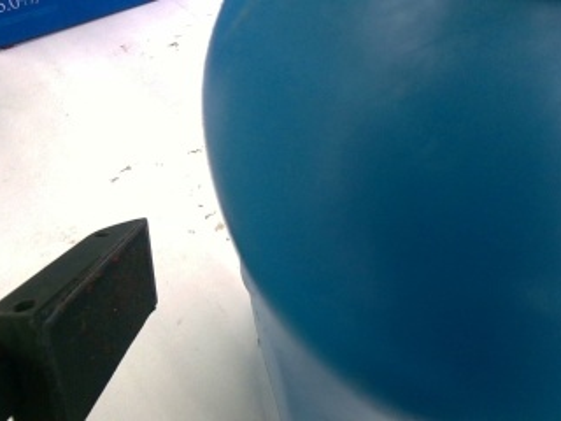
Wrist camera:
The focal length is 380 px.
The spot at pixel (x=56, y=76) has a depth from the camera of 302 mm.
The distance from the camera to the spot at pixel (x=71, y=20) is 339 mm.
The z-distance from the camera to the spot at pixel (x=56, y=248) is 212 mm.
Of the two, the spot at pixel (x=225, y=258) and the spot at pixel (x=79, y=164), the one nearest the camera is the spot at pixel (x=225, y=258).
